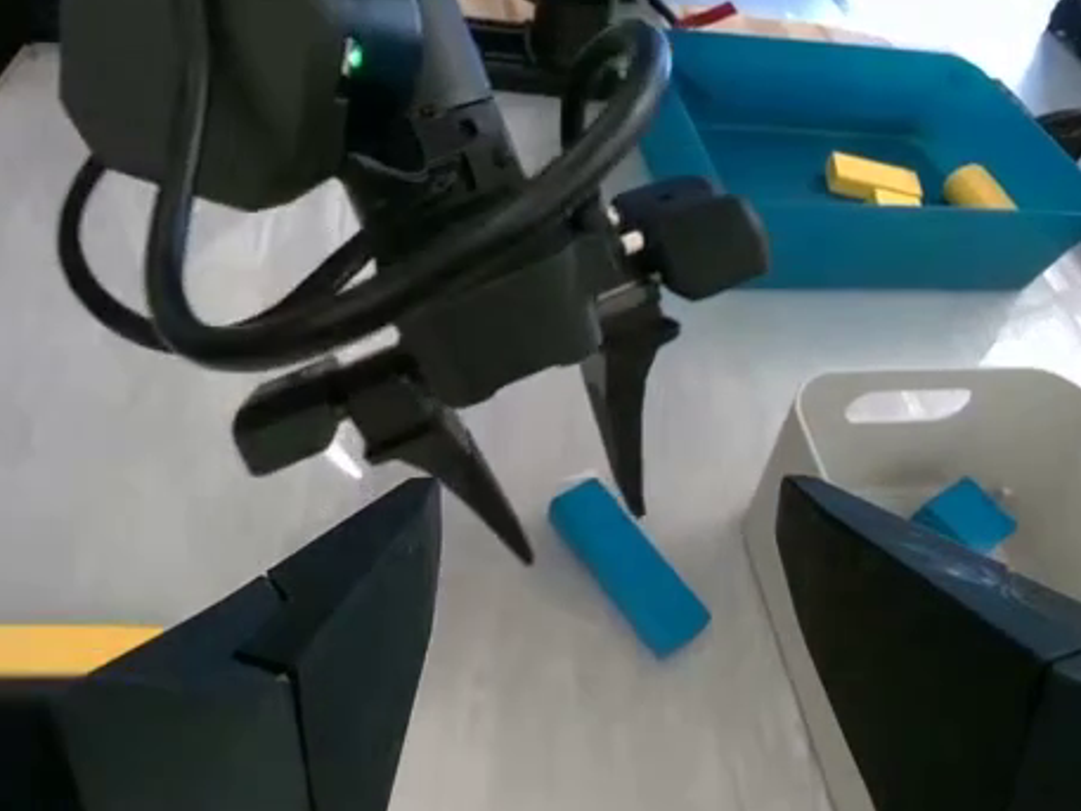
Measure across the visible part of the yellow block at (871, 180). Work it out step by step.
Actual size: about 6.5 cm
Edges: (827, 170), (921, 193)
Size in the image = sqrt((921 - 827)^2 + (193 - 170)^2) = 97 px
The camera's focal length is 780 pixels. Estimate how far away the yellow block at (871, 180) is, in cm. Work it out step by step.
Distance from the camera = focal length * actual size / size in the image = 780 * 6.5 / 97 = 52.3 cm
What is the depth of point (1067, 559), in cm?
31.5
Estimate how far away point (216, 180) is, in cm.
16.0
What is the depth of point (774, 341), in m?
0.417
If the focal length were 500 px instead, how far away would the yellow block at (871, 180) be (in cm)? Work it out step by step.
Distance from the camera = focal length * actual size / size in the image = 500 * 6.5 / 97 = 33.5 cm
